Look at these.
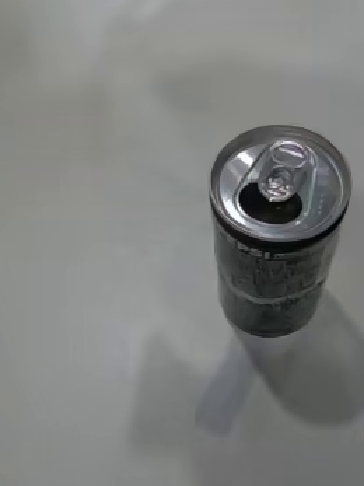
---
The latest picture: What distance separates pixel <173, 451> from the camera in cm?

26.1

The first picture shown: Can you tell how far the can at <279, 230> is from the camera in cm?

19.9

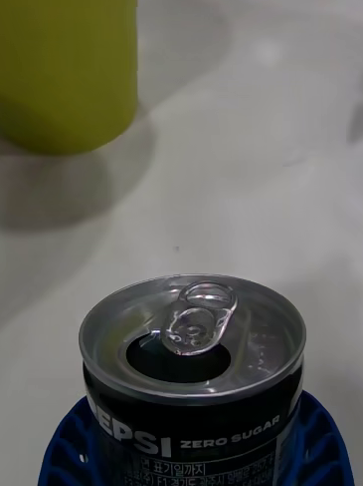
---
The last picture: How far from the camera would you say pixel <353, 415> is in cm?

27.6

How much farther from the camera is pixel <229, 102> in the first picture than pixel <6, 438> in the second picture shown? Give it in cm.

9.5

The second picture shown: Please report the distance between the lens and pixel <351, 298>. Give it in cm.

32.7

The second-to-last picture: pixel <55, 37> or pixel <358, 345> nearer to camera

pixel <358, 345>

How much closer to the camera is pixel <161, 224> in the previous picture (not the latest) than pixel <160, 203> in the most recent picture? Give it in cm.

5.7

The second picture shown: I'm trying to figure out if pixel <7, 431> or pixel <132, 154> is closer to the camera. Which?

pixel <7, 431>

